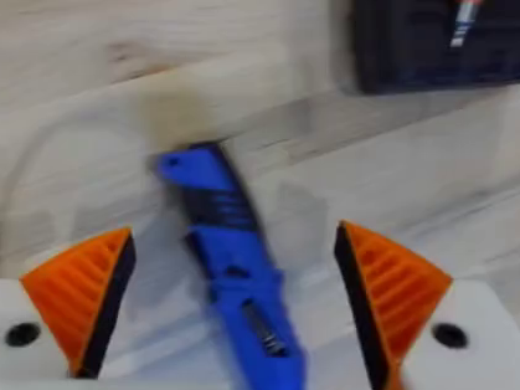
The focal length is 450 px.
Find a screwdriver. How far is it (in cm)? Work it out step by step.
Pixel: (230, 280)
Endpoints: (209, 295), (276, 268)
Apparent span = √((276 − 209)² + (295 − 268)²) = 72 px
Actual span ≈ 4.9 cm
Distance from the camera = focal length × actual span / apparent span = 450 × 4.9 / 72 = 30.6 cm
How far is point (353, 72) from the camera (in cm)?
36.3
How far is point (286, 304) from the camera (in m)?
0.357
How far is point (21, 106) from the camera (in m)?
0.296
